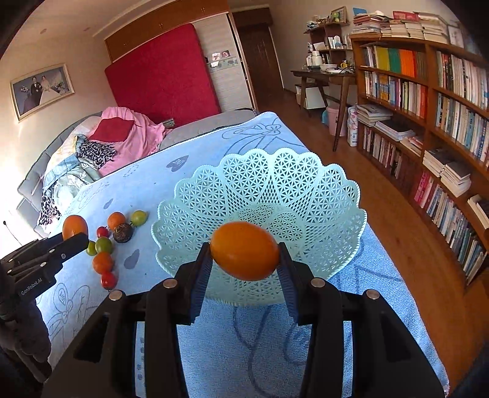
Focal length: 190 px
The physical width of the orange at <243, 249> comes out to 4 cm.
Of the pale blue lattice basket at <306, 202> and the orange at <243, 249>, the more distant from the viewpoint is the pale blue lattice basket.
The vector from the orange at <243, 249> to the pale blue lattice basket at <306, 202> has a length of 15 cm.
